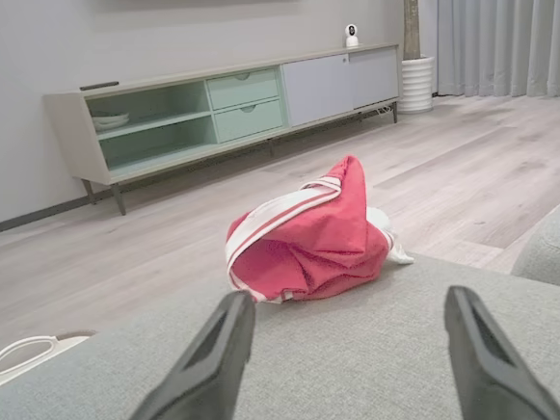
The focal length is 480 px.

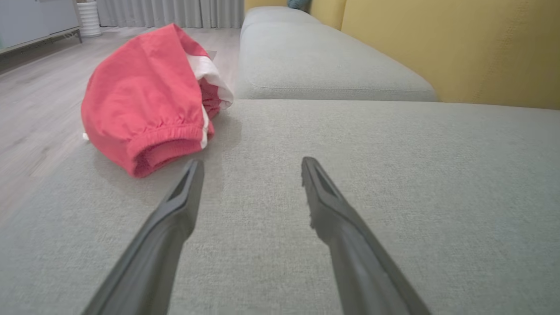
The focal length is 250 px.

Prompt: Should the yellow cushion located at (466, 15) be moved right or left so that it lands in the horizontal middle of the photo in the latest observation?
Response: Left

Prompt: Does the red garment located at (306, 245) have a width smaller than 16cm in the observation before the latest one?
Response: Yes

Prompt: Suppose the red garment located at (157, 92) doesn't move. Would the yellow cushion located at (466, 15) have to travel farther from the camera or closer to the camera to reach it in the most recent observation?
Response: Closer

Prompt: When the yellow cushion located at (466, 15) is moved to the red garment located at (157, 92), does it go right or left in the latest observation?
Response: Left

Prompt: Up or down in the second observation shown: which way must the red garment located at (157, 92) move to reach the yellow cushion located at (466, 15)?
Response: Up

